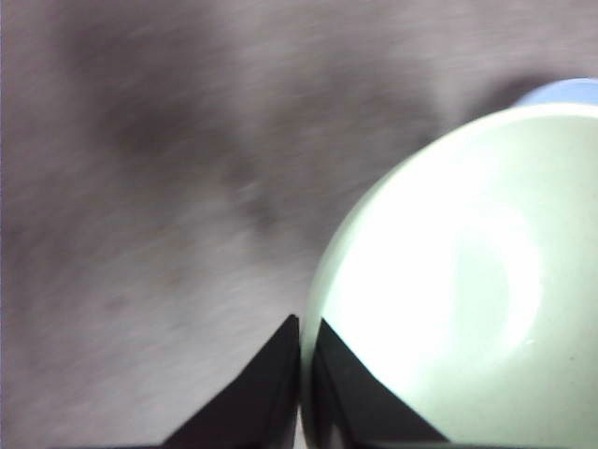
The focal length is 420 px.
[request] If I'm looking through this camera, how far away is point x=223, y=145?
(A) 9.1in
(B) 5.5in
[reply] (A) 9.1in
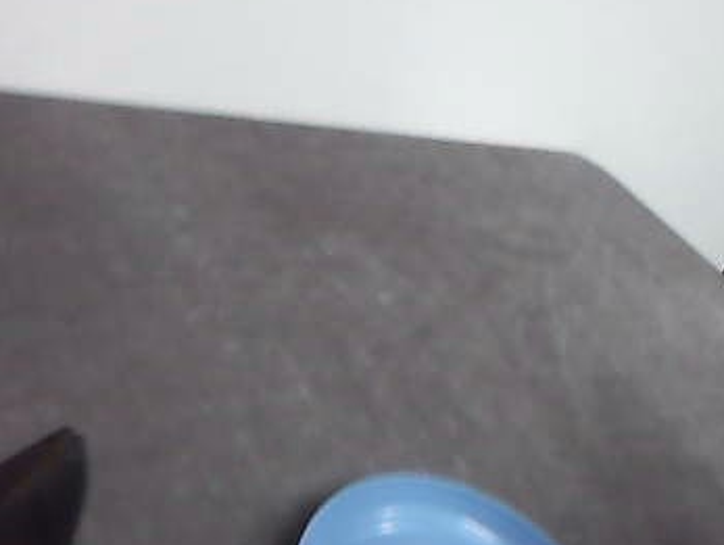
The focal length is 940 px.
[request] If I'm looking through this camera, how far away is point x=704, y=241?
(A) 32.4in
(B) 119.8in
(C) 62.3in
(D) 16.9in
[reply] (C) 62.3in
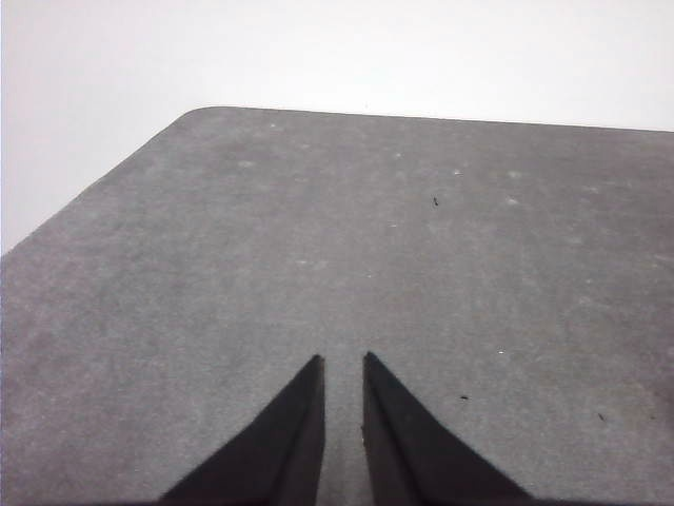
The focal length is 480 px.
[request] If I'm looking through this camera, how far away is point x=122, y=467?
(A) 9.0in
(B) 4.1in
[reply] (A) 9.0in
